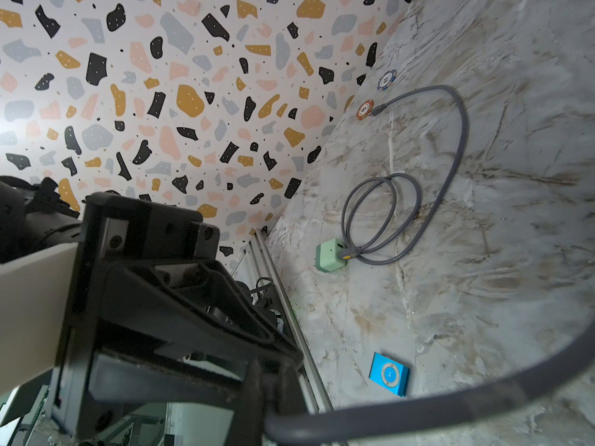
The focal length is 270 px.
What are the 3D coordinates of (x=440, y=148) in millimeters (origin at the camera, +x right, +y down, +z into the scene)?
(186, -91, 376)

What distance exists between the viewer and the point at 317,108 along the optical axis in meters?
0.67

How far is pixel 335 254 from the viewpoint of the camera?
42.0cm

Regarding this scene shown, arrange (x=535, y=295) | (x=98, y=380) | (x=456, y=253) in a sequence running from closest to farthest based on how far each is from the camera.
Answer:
(x=98, y=380) < (x=535, y=295) < (x=456, y=253)

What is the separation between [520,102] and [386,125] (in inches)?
7.49

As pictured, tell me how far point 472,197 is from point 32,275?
0.37 metres

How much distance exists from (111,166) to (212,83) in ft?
0.97

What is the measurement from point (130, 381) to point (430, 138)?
1.387 ft

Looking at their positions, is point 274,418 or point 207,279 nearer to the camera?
point 274,418

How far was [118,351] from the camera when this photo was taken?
10.1 cm

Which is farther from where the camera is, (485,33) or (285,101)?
(285,101)

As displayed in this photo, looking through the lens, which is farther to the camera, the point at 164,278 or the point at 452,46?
the point at 452,46

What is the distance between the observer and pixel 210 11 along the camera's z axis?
52.7cm

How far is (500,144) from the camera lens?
31.6 cm

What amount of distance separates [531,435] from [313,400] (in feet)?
0.78

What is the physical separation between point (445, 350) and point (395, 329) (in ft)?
0.19

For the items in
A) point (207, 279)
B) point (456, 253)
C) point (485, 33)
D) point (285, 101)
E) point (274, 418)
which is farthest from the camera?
point (285, 101)

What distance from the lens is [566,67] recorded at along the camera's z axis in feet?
0.97

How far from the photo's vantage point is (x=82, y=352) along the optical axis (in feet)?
0.33

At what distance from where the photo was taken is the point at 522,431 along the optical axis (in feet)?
0.72

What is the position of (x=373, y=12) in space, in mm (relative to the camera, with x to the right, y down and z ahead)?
(167, -443, 623)

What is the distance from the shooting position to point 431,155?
0.38 m

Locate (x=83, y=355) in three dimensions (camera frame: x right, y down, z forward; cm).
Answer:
(-8.7, 5.0, 10.0)
